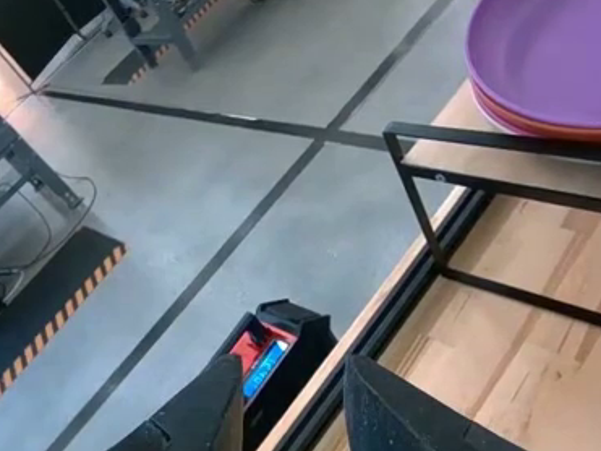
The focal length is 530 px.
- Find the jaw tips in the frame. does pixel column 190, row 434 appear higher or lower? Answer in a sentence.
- In the frame, pixel column 190, row 434 appears lower than the jaw tips.
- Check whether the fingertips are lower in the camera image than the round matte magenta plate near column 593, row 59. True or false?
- True.
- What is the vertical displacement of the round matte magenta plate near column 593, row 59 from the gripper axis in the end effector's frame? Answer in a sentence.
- In the tool frame, the up-or-down offset from the tool line to the round matte magenta plate near column 593, row 59 is 3.1in up.
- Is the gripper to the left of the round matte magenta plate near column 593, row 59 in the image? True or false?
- True.
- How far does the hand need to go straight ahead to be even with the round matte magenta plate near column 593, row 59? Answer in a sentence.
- Counting only the direction the gripper points, the round matte magenta plate near column 593, row 59 is ahead of the jaw tips by 9.8in.
